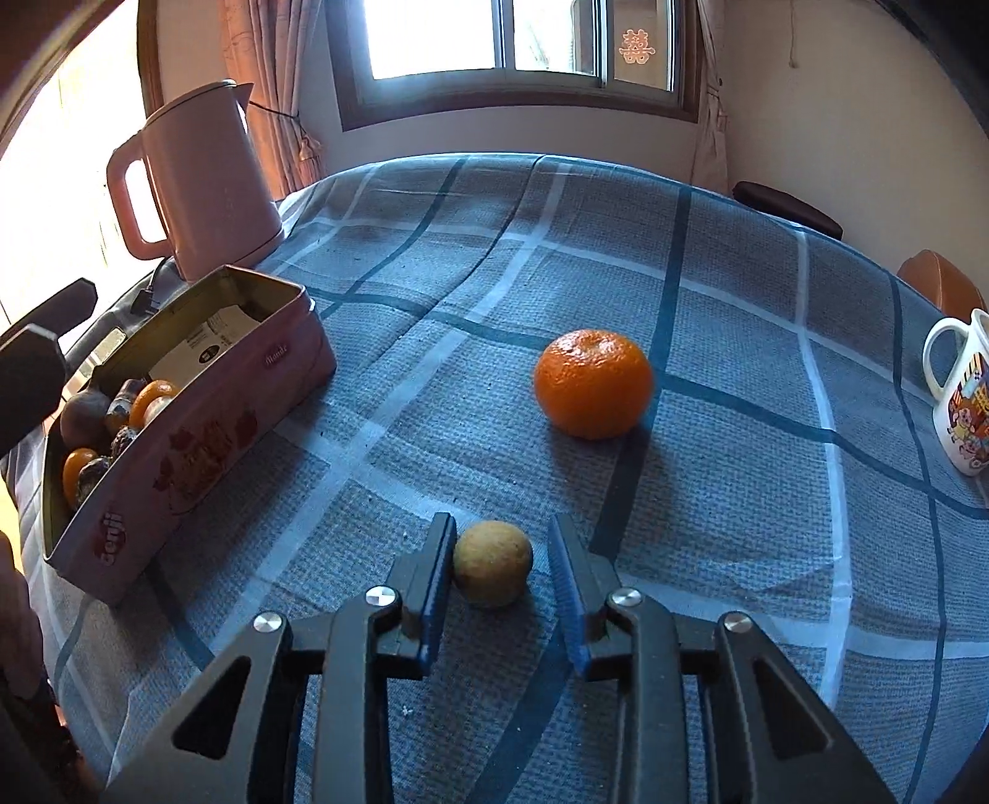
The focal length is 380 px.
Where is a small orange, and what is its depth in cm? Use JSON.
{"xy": [592, 378], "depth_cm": 13.4}
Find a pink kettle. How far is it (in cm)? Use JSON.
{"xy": [217, 213], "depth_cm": 26.7}
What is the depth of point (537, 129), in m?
1.083
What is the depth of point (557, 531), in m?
0.108
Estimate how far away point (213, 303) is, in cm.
22.3
